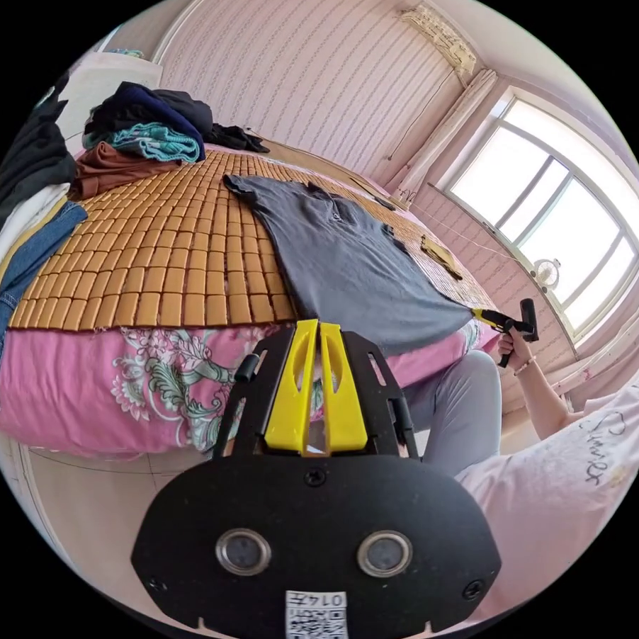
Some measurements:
Find the distance between the point at column 389, row 220 and the camera. A rough figure will do.
834 mm.
farther from camera: the point at column 275, row 342 or the point at column 376, row 199?
The point at column 376, row 199.
Which is further into the scene, the point at column 157, row 416 or the point at column 268, row 170?
The point at column 268, row 170.
camera to the point at column 352, row 483 distance pls
A rough figure will do.
43 mm.
The point at column 275, row 342 and the point at column 376, row 199: distance? A rough figure will do.
1273 mm.
